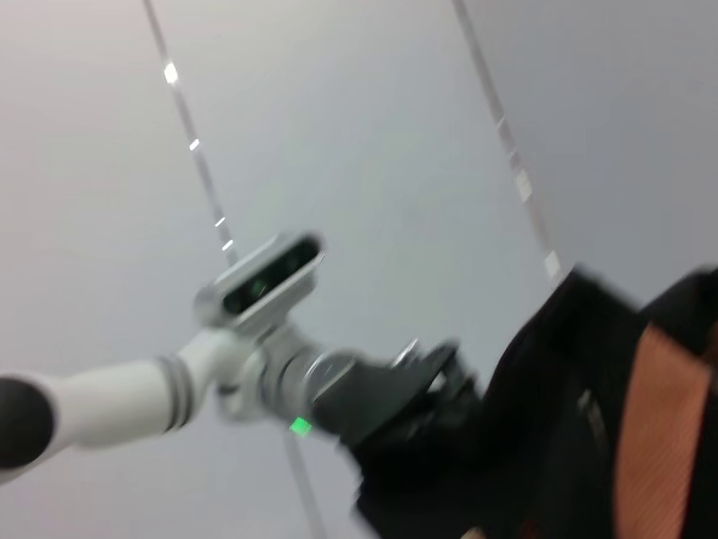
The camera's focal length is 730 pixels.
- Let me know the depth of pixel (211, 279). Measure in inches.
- ~34.7 in
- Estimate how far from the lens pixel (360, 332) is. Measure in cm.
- ~92.2 cm
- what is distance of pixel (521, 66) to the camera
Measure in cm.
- ~90.3 cm
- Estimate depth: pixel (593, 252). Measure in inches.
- ~34.6 in
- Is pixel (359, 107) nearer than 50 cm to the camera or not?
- no
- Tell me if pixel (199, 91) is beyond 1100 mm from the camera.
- no
